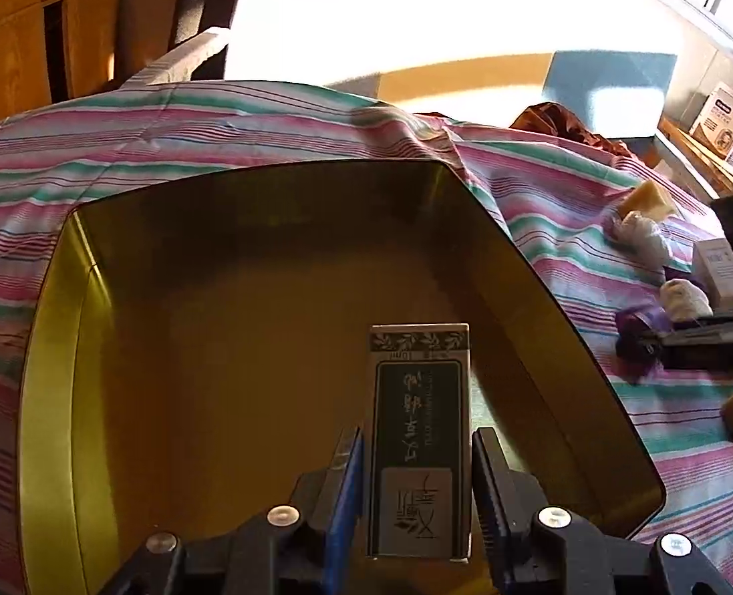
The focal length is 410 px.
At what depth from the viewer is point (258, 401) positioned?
8.26 inches

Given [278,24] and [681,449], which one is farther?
[278,24]

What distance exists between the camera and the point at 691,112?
3.488ft

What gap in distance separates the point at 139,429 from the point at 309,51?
90.9 cm

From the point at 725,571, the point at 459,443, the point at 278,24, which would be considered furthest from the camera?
the point at 278,24

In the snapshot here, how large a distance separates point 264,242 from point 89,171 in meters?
0.23

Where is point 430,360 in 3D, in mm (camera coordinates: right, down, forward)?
(20, 20, 125)

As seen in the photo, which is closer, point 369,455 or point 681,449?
point 369,455

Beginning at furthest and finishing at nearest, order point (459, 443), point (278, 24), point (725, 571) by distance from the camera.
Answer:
1. point (278, 24)
2. point (725, 571)
3. point (459, 443)

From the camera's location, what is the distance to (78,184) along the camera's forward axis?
12.53 inches

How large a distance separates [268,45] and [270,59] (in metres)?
0.04

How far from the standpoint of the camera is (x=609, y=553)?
57mm

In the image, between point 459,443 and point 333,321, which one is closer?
point 459,443

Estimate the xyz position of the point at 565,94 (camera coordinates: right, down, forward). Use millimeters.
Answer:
(475, -520, 847)

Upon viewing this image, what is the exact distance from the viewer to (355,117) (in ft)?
1.48

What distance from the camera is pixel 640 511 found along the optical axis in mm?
146

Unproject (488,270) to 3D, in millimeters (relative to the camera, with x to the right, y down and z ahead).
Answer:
(81, -18, 266)

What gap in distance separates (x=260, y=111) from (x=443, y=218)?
270 millimetres

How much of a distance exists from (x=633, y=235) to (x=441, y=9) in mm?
719

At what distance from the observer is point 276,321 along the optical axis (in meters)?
0.25

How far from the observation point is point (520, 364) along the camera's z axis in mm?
245

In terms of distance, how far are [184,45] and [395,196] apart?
0.71 metres

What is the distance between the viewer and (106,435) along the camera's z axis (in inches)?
7.11
